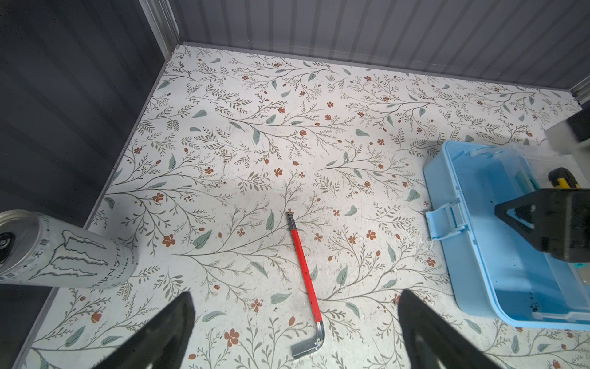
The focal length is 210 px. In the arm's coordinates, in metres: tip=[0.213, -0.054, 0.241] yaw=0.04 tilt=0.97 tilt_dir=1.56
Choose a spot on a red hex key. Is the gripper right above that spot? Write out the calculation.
Red hex key: at (304, 271)
Where the gripper would land: (281, 306)
Offset right in the image ≈ 0.035 m
Offset up in the image ≈ 0.044 m
Image right, in the arm's axes = (cos(yaw), sin(yaw)) = (cos(0.04), sin(0.04)) = (0.999, 0.040)
Image up, in the arm's axes = (-sin(yaw), cos(yaw)) = (-0.040, 0.999)
Move = offset right × image right + offset up × image up = 0.035 × (0.999, 0.040) + 0.044 × (-0.040, 0.999) = (0.033, 0.045) m
Target = tip + move = (0.213, -0.054) + (0.033, 0.045) = (0.246, -0.009) m
Length of the move = √(0.033² + 0.045²) = 0.056 m
Lined up (within 0.02 m)? 0.056 ≥ 0.02, so no
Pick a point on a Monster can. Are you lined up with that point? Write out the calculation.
Monster can: at (64, 252)
Where the gripper would land: (281, 306)
Offset right in the image ≈ -0.209 m
Offset up in the image ≈ 0.045 m
Image right, in the arm's axes = (cos(yaw), sin(yaw)) = (cos(0.04), sin(0.04)) = (0.999, 0.040)
Image up, in the arm's axes = (-sin(yaw), cos(yaw)) = (-0.040, 0.999)
Move = offset right × image right + offset up × image up = -0.209 × (0.999, 0.040) + 0.045 × (-0.040, 0.999) = (-0.211, 0.037) m
Target = tip + move = (0.213, -0.054) + (-0.211, 0.037) = (0.002, -0.017) m
Length of the move = √((-0.211)² + 0.037²) = 0.214 m
Lined up (within 0.02 m)? 0.214 ≥ 0.02, so no
